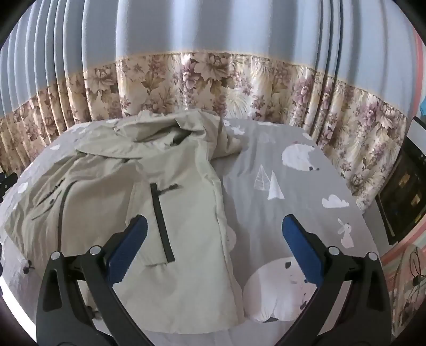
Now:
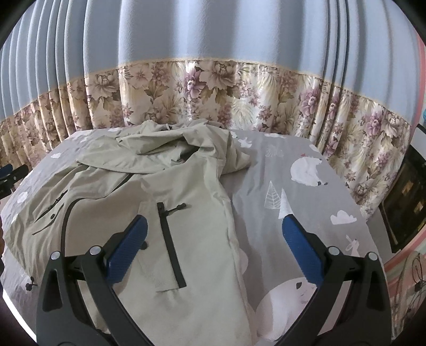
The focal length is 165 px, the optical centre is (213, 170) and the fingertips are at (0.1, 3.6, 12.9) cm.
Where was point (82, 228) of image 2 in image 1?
[79, 208]
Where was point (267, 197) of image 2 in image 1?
[257, 179]
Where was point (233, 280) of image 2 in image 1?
[219, 254]
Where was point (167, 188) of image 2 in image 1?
[160, 170]
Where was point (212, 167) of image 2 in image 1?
[202, 149]
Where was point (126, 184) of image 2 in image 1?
[121, 166]
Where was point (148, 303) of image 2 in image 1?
[136, 277]
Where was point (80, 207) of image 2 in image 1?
[78, 187]
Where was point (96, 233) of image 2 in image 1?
[92, 212]
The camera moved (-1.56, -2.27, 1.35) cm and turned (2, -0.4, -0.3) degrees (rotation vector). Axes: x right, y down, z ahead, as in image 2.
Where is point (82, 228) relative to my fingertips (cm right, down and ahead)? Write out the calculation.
Same point in image 1: (79, 208)
Lens distortion: too large to triangulate
Depth by eye ~ 17.1 cm
Right of the camera ~ -19.0 cm
Down from the camera ~ 8.4 cm
Offset = (right, down, depth) - fingertips = (-19.0, 8.4, 17.1) - (0.1, 3.6, 12.9) = (-19.1, 4.8, 4.2) cm
Between the fingers? no
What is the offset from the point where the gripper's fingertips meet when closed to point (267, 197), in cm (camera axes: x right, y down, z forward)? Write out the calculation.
Same point in image 1: (257, 179)
Lens distortion: too large to triangulate
Depth by eye ~ 30.1 cm
Right of the camera ~ 10.5 cm
Down from the camera ~ 5.2 cm
Offset = (right, down, depth) - fingertips = (10.5, 5.2, 30.1) - (0.1, 3.6, 12.9) = (10.4, 1.6, 17.2) cm
Between the fingers? no
